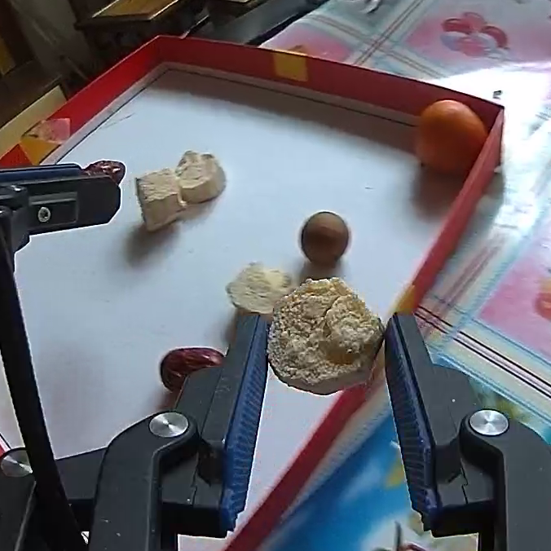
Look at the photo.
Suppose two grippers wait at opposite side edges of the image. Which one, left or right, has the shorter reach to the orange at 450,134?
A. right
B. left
A

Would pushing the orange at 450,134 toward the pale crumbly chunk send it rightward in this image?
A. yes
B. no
B

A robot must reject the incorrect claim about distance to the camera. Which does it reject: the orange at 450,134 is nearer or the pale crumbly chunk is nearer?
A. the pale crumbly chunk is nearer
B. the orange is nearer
B

